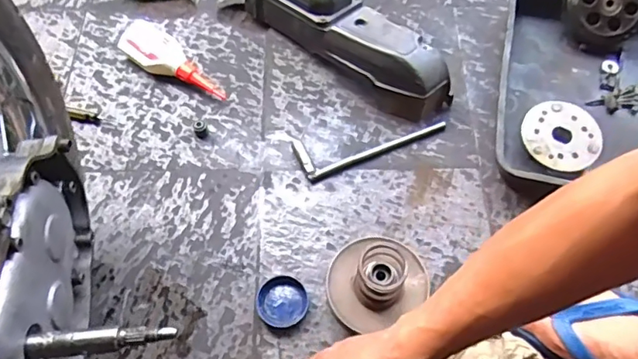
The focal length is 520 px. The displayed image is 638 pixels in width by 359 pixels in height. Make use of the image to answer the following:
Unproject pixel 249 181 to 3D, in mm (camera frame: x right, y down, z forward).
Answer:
(-93, 3, 699)

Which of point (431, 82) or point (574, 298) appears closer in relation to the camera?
point (574, 298)

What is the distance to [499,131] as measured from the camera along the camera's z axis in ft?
2.21

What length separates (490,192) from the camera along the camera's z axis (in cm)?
68.9

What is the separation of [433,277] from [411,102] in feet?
0.81

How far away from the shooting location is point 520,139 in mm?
712

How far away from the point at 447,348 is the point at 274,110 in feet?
1.42

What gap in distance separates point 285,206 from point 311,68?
0.750 feet

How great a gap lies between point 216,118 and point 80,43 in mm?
265

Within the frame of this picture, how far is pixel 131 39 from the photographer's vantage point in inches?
30.56

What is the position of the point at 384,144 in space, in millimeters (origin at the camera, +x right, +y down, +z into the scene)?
(90, -48, 713)

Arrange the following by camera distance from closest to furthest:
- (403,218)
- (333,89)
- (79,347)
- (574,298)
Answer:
(79,347) → (574,298) → (403,218) → (333,89)

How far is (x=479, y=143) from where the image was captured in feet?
2.37

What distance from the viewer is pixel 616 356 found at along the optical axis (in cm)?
53.4

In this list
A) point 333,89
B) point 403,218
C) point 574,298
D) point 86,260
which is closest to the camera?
point 574,298

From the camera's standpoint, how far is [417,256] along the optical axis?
2.128ft

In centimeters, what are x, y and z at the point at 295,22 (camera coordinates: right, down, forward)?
(-3.4, -23.0, 75.9)

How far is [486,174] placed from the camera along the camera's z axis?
0.70 meters

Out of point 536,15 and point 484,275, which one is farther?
point 536,15

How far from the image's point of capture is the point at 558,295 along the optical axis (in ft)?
1.29

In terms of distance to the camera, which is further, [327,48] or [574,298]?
[327,48]

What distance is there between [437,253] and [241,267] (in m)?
0.24

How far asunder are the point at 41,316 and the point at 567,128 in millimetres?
646
